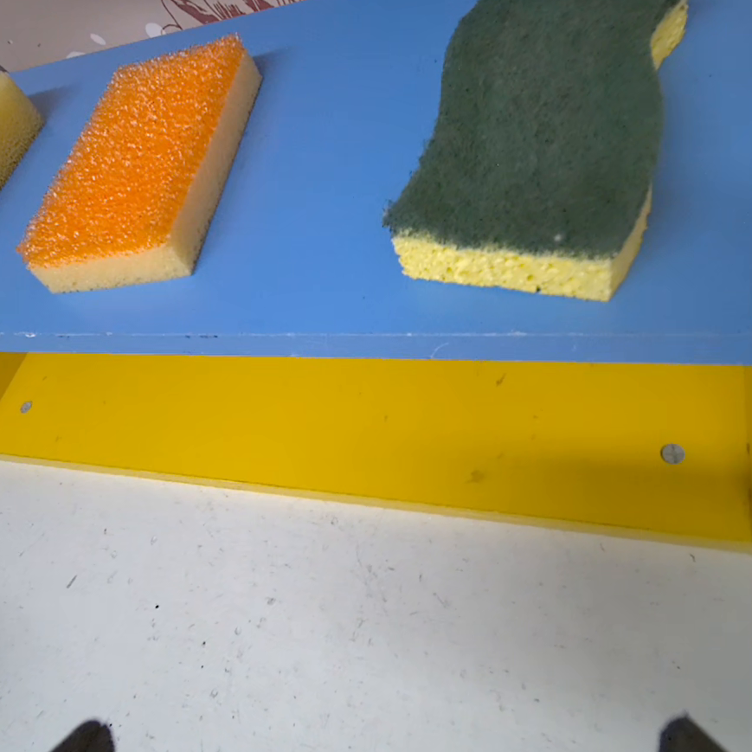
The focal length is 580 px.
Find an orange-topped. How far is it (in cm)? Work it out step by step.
Pixel: (143, 163)
Edge pixels: (87, 291), (224, 37)
Span in the image = sqrt((224 - 87)^2 + (291 - 37)^2) = 289 px
Physical span: about 12.2 cm
Distance from the camera = focal length * physical span / span in the image = 580 * 12.2 / 289 = 24.5 cm
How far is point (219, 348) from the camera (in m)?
0.210
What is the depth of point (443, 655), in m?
0.268
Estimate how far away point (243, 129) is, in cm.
25.7
